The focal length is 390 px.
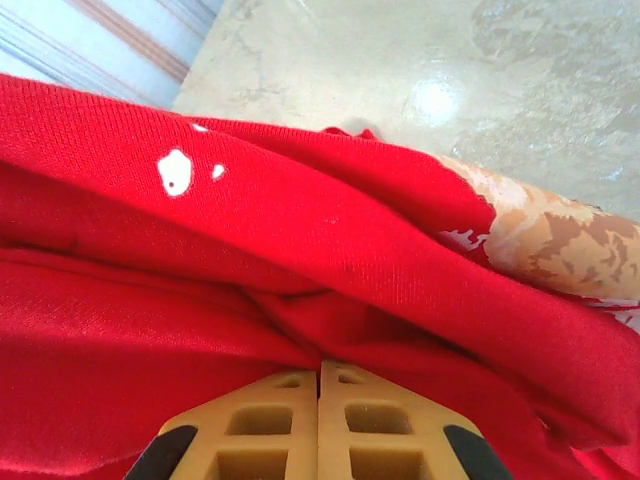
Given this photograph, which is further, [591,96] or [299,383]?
[591,96]

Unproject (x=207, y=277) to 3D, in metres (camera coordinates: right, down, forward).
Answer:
(-0.023, 0.008, 0.082)

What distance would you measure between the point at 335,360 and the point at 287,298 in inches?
0.70

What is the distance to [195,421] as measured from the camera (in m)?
0.065

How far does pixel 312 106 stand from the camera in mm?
432

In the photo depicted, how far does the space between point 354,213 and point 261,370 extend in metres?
0.040

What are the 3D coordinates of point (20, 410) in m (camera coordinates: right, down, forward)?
(-0.059, 0.034, 0.078)

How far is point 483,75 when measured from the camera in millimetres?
322

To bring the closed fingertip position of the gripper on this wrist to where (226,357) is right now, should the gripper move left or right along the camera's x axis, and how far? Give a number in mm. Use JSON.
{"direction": "left", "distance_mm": 20}

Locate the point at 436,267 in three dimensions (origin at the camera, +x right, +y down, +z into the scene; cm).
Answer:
(2.3, 0.6, 7.8)

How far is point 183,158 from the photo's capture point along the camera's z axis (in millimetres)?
67

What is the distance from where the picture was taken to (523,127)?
289 millimetres

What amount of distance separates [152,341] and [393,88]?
35.3 cm

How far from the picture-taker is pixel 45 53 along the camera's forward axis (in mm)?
552

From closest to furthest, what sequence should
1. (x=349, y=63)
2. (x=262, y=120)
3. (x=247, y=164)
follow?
(x=247, y=164), (x=349, y=63), (x=262, y=120)

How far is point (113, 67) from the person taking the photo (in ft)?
2.018

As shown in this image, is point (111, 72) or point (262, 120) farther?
point (111, 72)

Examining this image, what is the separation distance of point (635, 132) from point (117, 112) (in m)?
0.300

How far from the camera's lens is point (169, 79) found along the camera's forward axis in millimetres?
678

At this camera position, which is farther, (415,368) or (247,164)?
(415,368)

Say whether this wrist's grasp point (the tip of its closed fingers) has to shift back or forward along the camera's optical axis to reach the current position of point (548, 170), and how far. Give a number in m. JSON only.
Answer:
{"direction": "forward", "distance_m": 0.176}

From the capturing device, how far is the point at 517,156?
285 mm

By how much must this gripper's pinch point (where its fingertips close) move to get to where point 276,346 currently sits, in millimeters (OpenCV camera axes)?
(-10, -10, -9)

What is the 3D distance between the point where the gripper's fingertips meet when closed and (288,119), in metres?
0.395

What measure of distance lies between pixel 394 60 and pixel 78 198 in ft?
1.218

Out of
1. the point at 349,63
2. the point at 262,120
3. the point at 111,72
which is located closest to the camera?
the point at 349,63
